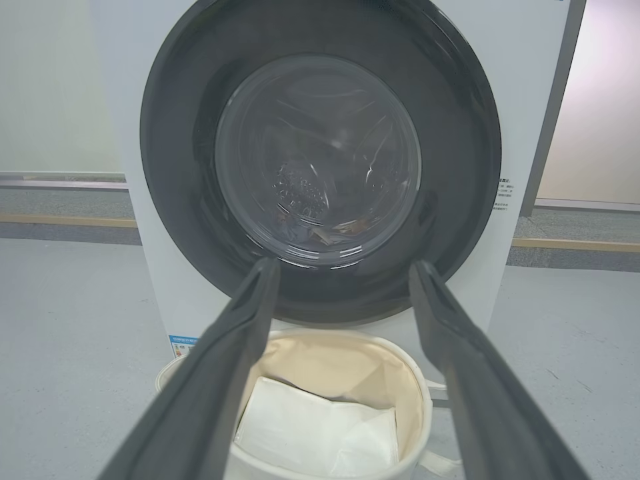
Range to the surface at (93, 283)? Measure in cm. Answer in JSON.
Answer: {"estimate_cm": 115.0}
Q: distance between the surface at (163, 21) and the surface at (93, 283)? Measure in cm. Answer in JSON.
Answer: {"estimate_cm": 101.0}
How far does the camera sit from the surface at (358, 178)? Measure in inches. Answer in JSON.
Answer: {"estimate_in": 19.6}
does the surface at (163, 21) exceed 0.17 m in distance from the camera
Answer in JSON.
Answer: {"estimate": true}
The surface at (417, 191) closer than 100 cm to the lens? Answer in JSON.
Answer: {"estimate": true}
